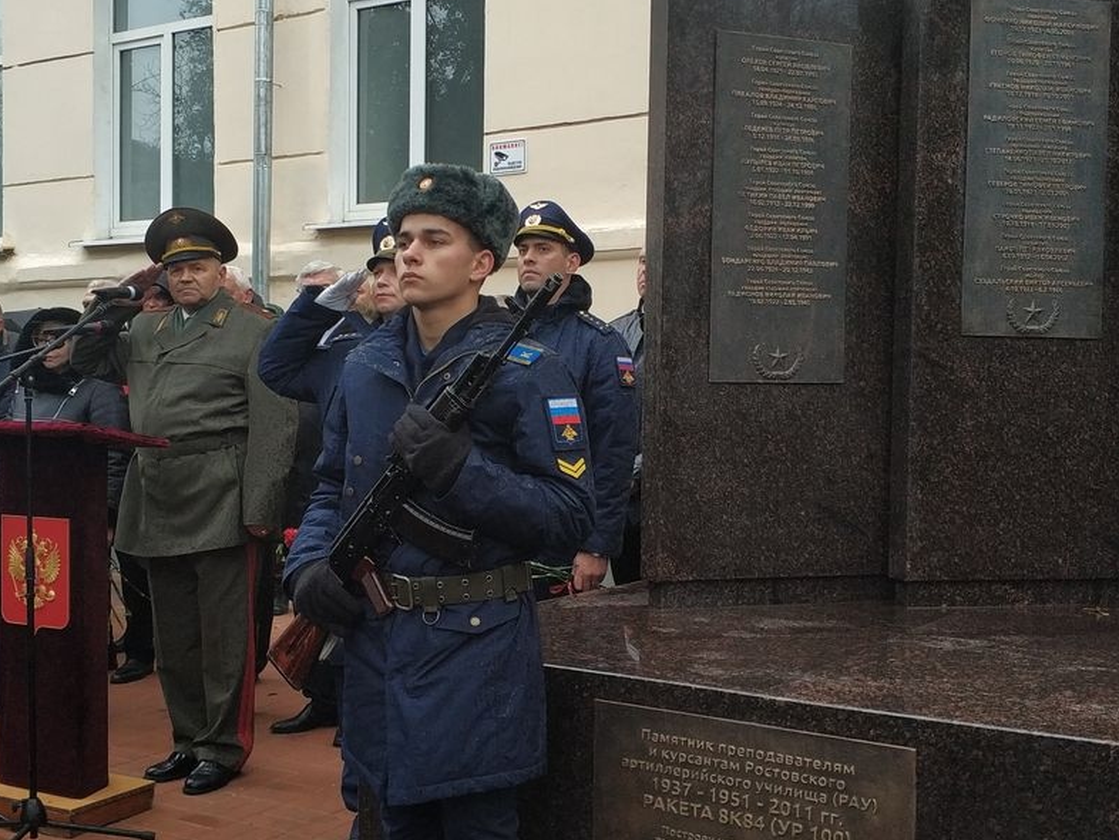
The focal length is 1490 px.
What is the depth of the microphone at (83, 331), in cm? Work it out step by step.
Edges: (33, 339), (123, 329)
Actual size across the line of sight ≈ 30.9 cm
Size in the image = √((123 − 33)² + (339 − 329)²) = 91 px
Depth = focal length × actual size ÷ size in the image = 1490 × 30.9 ÷ 91 = 505.9 cm
